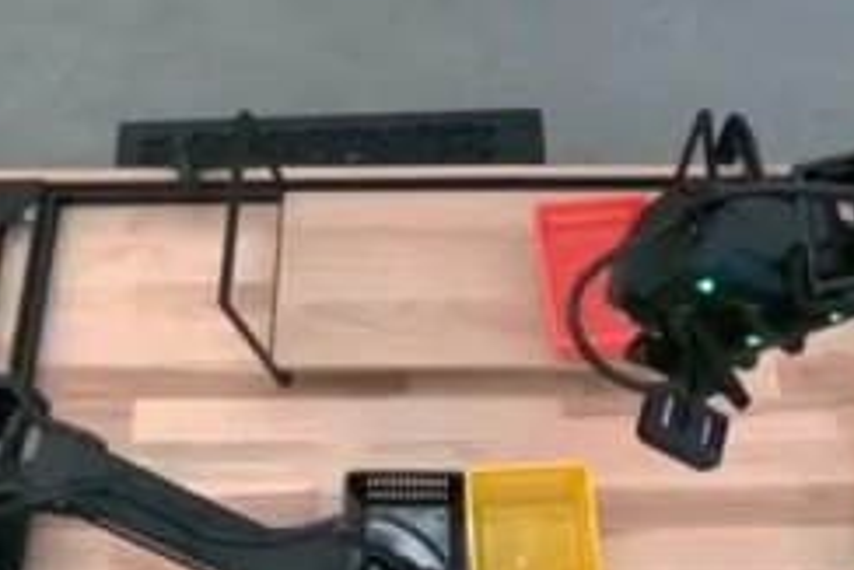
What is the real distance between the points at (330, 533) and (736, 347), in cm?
29.2
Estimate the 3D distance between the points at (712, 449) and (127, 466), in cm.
35.3
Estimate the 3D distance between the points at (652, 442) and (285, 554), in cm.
24.5
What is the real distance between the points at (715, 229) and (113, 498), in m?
0.385
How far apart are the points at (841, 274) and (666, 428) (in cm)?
14.1
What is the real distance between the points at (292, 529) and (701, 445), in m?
0.266
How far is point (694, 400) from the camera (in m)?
0.664
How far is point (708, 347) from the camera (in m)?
0.675
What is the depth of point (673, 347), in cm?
69.9
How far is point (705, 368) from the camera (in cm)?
68.2
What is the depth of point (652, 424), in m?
0.653
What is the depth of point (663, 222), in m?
0.590
